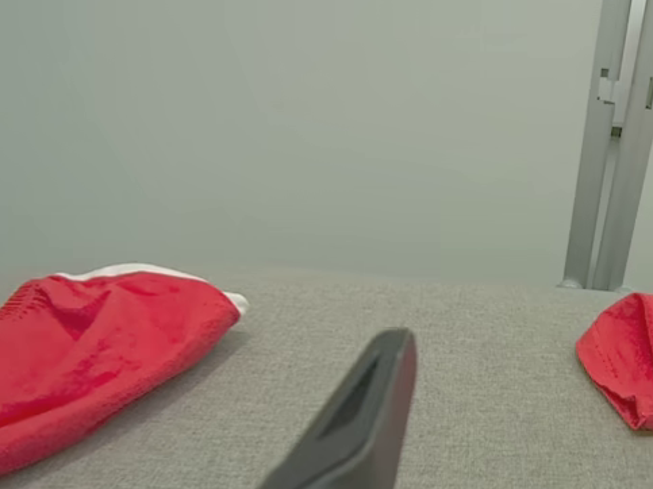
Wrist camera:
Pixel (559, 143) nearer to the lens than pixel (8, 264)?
Yes

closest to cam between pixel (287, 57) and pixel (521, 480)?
Pixel (521, 480) is nearer.

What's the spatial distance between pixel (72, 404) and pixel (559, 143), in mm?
They're about 602 mm apart.

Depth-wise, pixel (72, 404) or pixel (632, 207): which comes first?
That would be pixel (72, 404).

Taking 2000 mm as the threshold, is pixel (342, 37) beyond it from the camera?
No

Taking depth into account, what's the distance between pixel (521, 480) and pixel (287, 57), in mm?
The distance is about 603 mm.

